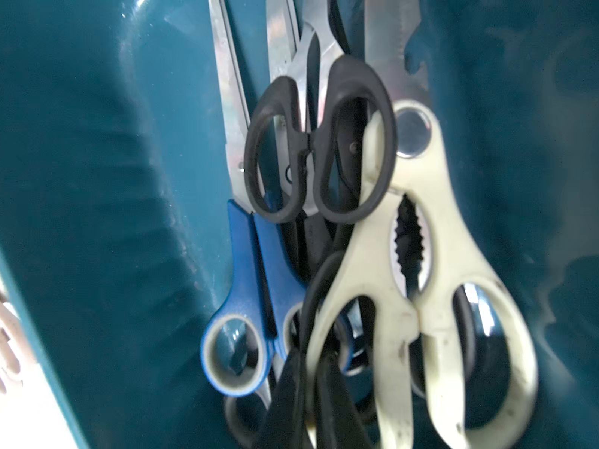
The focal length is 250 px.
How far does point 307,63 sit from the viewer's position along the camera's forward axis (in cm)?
9.7

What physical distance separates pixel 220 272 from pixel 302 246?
0.055m

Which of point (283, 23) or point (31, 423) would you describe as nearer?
point (283, 23)

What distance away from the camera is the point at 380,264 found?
80mm

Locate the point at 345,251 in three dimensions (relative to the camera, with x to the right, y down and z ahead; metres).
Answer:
(0.016, 0.009, 0.087)

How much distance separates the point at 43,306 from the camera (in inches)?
3.39

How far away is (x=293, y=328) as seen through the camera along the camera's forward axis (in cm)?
10.9

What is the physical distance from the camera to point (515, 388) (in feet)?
0.295

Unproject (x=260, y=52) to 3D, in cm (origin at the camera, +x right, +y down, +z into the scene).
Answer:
(-1.8, -7.1, 11.0)

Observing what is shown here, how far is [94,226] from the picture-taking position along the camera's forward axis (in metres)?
0.106

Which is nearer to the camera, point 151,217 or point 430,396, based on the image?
point 430,396

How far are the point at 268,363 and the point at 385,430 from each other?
0.163ft

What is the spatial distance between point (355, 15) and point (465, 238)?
3.40 inches

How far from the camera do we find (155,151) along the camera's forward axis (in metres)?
0.132

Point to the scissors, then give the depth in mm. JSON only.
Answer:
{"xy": [321, 232], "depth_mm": 105}

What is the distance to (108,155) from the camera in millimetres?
116

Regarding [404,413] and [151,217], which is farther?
[151,217]

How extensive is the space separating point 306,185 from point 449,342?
68 mm
